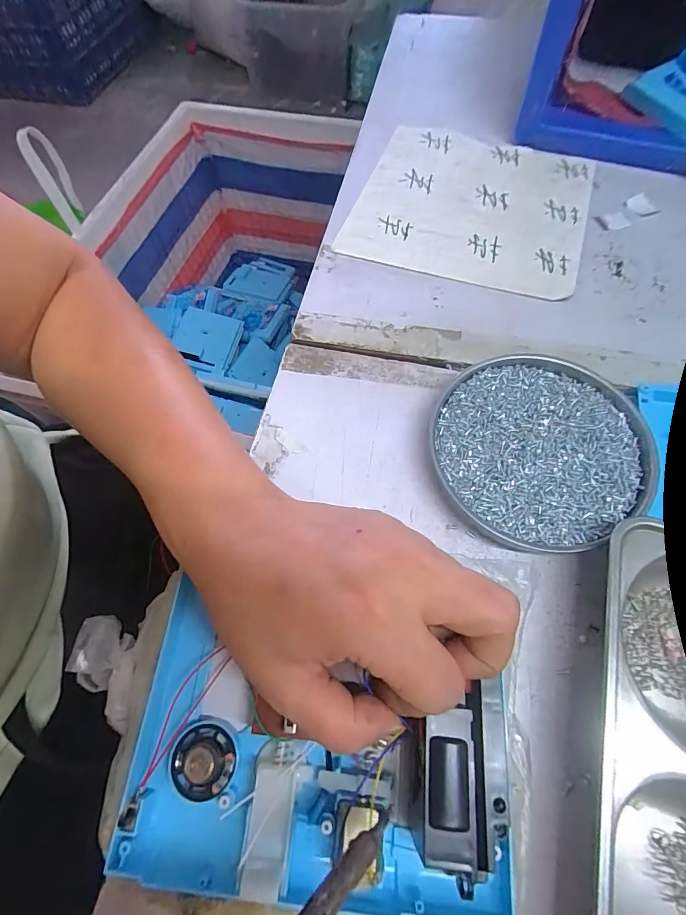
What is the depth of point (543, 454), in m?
0.26
